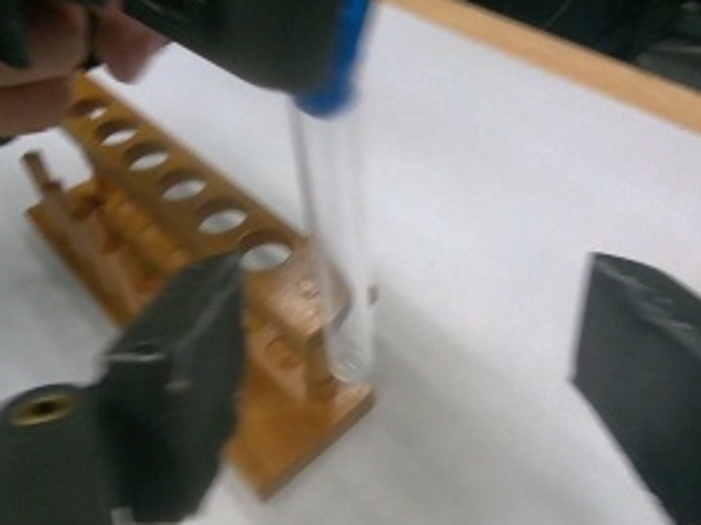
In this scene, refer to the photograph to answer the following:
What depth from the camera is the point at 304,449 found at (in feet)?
0.805

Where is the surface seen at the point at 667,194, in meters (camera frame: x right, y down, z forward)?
(0.211, -0.045, 0.381)

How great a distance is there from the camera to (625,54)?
1637mm

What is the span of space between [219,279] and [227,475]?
192 millimetres

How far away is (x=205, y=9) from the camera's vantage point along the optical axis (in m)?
0.095

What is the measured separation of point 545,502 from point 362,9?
218 millimetres

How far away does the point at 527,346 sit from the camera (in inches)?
11.77

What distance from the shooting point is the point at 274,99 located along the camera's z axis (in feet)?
1.552

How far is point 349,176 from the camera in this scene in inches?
4.72

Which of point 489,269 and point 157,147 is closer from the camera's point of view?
point 157,147

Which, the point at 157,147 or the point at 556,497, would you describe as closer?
the point at 556,497

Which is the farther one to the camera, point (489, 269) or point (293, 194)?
point (293, 194)

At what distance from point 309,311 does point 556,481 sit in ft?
0.446

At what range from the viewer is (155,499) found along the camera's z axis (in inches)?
2.85

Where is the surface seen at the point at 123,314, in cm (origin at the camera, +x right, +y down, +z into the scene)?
(-11.7, 2.7, 30.0)

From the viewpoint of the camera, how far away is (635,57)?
1.680m

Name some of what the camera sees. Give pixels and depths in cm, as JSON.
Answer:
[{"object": "wooden rack", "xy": [266, 425], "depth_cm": 25.3}]

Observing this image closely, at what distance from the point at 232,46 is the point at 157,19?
0.015 m
